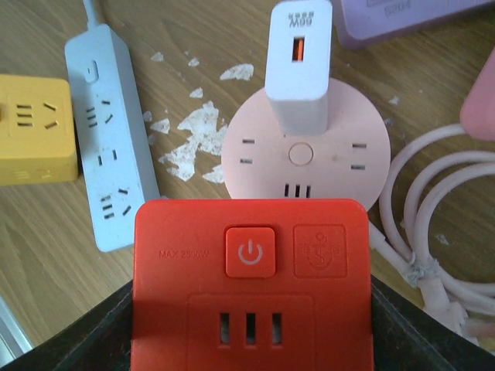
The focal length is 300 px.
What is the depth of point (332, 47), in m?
0.21
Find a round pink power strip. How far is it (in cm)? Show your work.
Position in the image: (343, 162)
Endpoints: (226, 134), (389, 147)
Apparent span = sqrt((389 - 226)^2 + (147 - 134)^2) = 164 px
Real span ≈ 9.7 cm
Distance from the camera = focal length * real span / apparent span = 300 * 9.7 / 164 = 17.7 cm
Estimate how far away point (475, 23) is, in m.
0.19
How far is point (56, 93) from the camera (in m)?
0.21
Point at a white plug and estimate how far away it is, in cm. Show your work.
Position in the image: (299, 40)
Endpoints: (266, 65), (330, 68)
Apparent span = sqrt((330 - 266)^2 + (68 - 65)^2) = 64 px
Real span ≈ 2.9 cm
Distance from the camera = focal length * real span / apparent span = 300 * 2.9 / 64 = 13.6 cm
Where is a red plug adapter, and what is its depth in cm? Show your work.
Position in the image: (251, 285)
Endpoints: (134, 285), (370, 285)
Apparent span = 370 - 134 = 236 px
Real span ≈ 5.8 cm
Distance from the camera = focal length * real span / apparent span = 300 * 5.8 / 236 = 7.4 cm
